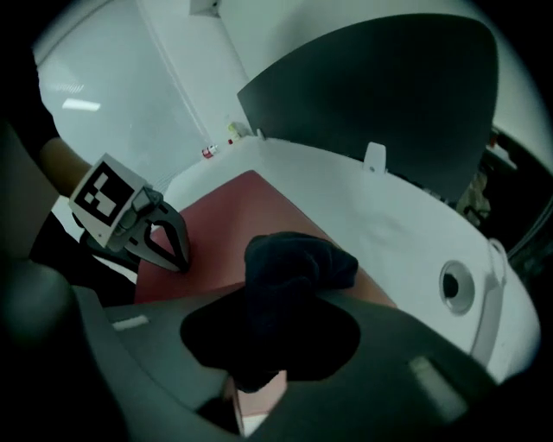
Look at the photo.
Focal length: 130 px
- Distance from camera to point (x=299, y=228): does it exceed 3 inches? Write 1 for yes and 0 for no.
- 1
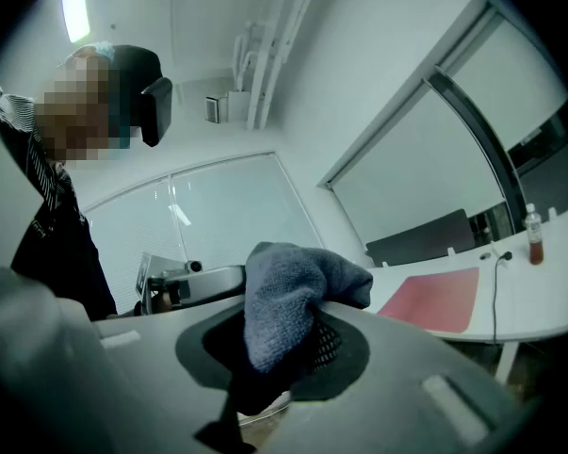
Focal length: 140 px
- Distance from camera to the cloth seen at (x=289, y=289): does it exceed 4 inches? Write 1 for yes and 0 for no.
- 0
